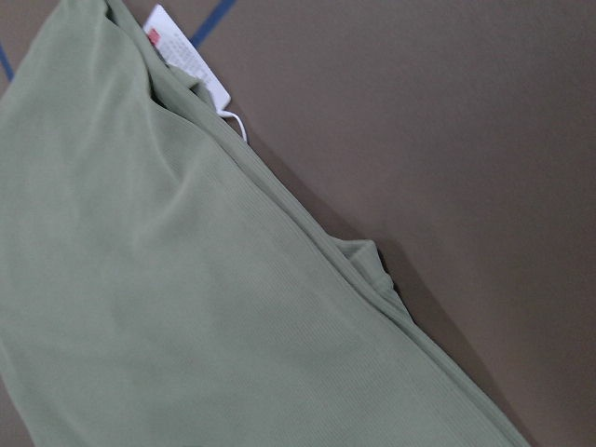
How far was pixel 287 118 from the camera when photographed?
0.259 metres

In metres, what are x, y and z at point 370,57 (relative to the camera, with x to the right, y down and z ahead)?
(0.038, -0.089, 0.233)

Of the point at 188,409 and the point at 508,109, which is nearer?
the point at 508,109

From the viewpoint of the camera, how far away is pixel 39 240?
1.249ft

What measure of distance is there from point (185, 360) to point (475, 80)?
24.8 centimetres

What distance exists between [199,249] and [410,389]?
0.156 m

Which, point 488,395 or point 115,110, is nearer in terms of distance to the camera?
point 488,395

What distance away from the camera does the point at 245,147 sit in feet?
0.889

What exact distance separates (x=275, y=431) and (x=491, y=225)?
0.174 m

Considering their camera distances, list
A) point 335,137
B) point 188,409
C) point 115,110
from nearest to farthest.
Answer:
point 335,137 → point 188,409 → point 115,110

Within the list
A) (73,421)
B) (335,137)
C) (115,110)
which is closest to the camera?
(335,137)

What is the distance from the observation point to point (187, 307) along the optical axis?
0.295m

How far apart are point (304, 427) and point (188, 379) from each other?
0.299 ft

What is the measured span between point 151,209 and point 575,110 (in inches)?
10.33

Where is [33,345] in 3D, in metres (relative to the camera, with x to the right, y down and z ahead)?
(-0.240, 0.112, 0.387)

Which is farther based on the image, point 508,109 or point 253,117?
point 253,117

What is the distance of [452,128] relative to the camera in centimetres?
21.3

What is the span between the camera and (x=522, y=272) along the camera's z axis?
7.80 inches

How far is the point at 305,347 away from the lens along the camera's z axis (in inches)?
9.87

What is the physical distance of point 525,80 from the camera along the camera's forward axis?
7.79 inches

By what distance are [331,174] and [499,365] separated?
12.9 centimetres

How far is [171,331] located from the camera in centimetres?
30.2

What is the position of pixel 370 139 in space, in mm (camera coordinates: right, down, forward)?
(39, -45, 234)
